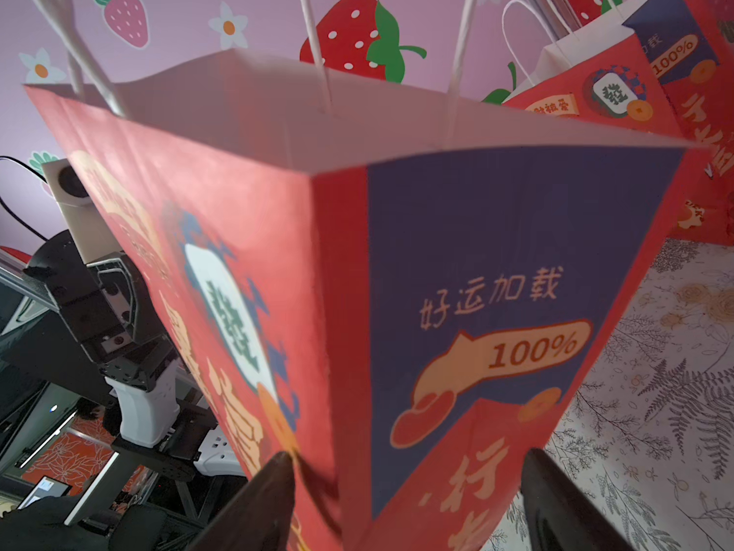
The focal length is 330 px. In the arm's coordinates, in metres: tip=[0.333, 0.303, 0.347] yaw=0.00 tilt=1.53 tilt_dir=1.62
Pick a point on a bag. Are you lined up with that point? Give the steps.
Bag: pixel (605, 88)
Where the gripper would land, going straight down: below the image
Error right in the image ≈ 0.207 m
Error up in the image ≈ 0.350 m
Image right, in the arm's axes = (cos(yaw), sin(yaw)) = (cos(0.00), sin(0.00)) = (1.000, 0.000)
Image up, in the arm's axes = (-sin(yaw), cos(yaw)) = (0.000, 1.000)
Move = error right * image right + error up * image up = 0.207 * (1.000, 0.000) + 0.350 * (0.000, 1.000) = (0.207, 0.350) m
Goal = tip + move = (0.333, 0.303) + (0.207, 0.350) = (0.540, 0.653) m
Length of the move = sqrt(0.207^2 + 0.350^2) = 0.407 m
Lined up (within 0.02 m)? 0.407 >= 0.02, so no
